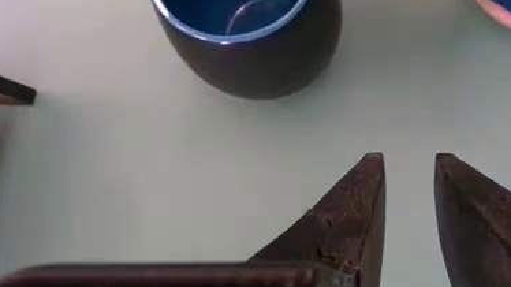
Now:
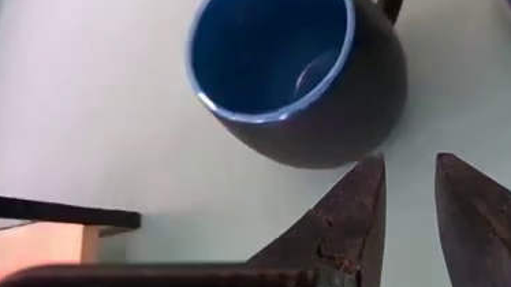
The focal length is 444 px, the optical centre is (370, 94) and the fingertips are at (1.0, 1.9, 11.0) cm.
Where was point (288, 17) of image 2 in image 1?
out of view
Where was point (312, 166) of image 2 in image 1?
[236, 93]
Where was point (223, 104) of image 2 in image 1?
[173, 13]
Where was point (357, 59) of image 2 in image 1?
[308, 12]
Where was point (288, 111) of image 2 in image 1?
[233, 39]
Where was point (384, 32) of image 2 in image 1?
out of view
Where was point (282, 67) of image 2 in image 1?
out of view
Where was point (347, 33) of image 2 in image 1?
out of view
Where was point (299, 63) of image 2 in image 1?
out of view
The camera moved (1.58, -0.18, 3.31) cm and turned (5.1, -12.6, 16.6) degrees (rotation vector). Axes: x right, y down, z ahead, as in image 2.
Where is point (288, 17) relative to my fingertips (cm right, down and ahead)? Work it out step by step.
Match in image 1: out of view, so can't triangulate
Depth ≈ 25.3 cm
Right of the camera = (x - centre x) × depth / focal length = (288 - 370) × 25.3 / 444 = -4.7 cm
Down from the camera = (y - centre y) × depth / focal length = (17 - 94) × 25.3 / 444 = -4.4 cm
From the fingertips = (right, down, depth) - fingertips = (-4.7, -4.4, 25.3) - (1.0, 1.9, 11.0) = (-5.7, -6.3, 14.3) cm
Between the fingers? no
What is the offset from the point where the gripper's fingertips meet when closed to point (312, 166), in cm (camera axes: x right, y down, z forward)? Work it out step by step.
Match in image 1: (236, 93)
Lens distortion: small
With the camera's turn undone = (236, 93) rotated by (-5.1, 12.6, -16.6) degrees = (346, 155)
Parallax in x = 346 - 312 = 34 px
Pixels from centre = 346 - 370 = -24 px
Depth = (focal length × move right - pixels from centre × move ahead) / parallax = (444 × 1.58 - (-24) × 3.31) / 34 = (701.52 - (-79.44)) / 34 = 780.96 / 34 = 23.0 cm
Right of the camera = (x - centre x) × depth / focal length = (312 - 370) × 23.0 / 444 = -3.0 cm
Down from the camera = (y - centre y) × depth / focal length = (166 - 94) × 23.0 / 444 = 3.7 cm
From the fingertips = (right, down, depth) - fingertips = (-3.0, 3.7, 23.0) - (1.0, 1.9, 11.0) = (-4.0, 1.8, 12.0) cm
Between the fingers? no
